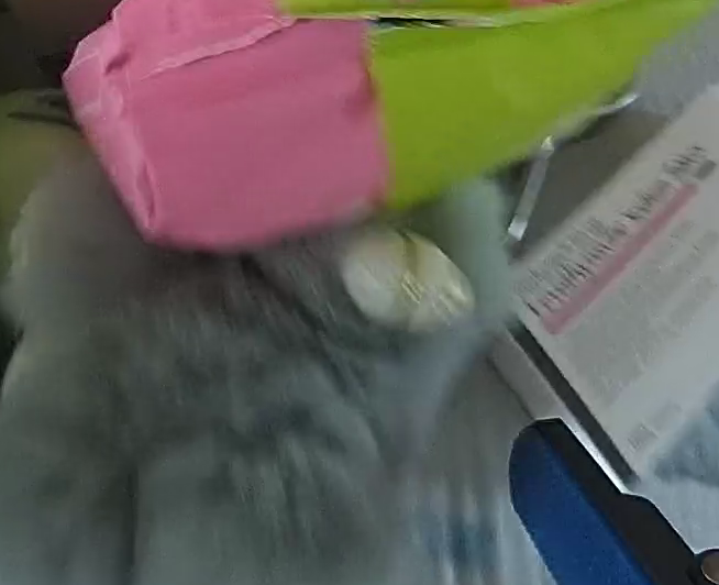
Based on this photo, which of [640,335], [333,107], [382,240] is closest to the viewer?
[333,107]

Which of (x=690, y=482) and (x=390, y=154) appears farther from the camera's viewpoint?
(x=690, y=482)

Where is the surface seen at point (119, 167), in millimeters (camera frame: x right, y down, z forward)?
(-35, -18, 92)

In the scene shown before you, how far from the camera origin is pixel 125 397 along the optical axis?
97 mm

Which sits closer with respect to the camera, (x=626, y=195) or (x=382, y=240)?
(x=382, y=240)

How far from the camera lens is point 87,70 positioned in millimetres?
88

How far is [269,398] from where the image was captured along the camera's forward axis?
9.9cm

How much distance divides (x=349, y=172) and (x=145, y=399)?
0.045 meters

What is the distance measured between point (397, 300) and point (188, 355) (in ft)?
0.109

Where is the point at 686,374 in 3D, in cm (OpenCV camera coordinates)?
(9.7, 2.5, 18.3)

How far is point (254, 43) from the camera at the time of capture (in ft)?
0.263

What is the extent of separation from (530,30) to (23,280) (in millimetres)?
94

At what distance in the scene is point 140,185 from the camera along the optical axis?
0.091 meters

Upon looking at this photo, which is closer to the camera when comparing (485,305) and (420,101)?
(420,101)

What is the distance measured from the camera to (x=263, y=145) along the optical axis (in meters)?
0.088

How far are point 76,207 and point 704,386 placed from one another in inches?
6.86

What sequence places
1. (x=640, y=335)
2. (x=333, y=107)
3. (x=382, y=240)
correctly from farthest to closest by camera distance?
(x=640, y=335) > (x=382, y=240) > (x=333, y=107)

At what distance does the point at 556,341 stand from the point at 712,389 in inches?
2.17

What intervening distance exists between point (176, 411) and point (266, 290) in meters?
0.023

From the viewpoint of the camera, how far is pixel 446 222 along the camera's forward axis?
111 mm

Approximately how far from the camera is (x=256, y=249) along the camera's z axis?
0.105 metres

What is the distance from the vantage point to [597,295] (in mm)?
185

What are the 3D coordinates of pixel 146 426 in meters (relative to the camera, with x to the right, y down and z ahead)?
(-0.031, 0.020, 0.096)
